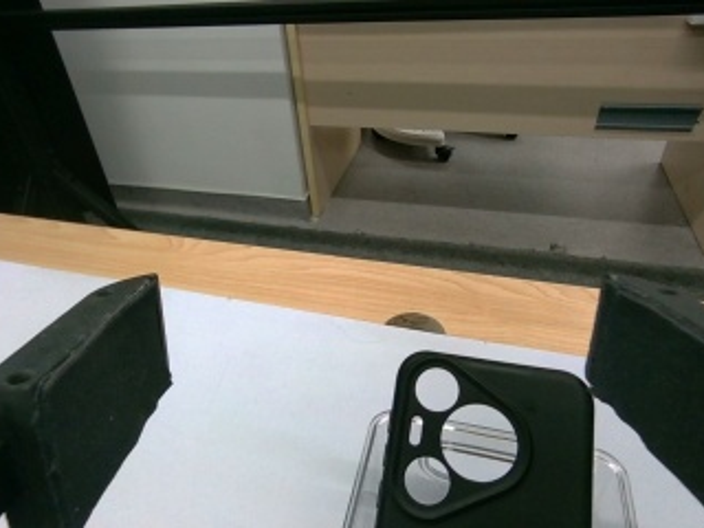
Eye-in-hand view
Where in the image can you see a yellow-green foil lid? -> I can't answer that: there isn't a yellow-green foil lid in the photo.
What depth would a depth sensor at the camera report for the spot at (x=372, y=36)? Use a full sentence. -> The spot at (x=372, y=36) sits 1.24 meters from the camera.
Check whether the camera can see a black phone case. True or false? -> True.
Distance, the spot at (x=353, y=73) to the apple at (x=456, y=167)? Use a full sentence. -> No apple in view, so I can't say.
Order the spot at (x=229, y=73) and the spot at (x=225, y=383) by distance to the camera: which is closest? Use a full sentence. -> Between the spot at (x=229, y=73) and the spot at (x=225, y=383), the lens is nearest to the spot at (x=225, y=383).
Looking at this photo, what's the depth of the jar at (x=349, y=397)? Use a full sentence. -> I can't see the jar here.
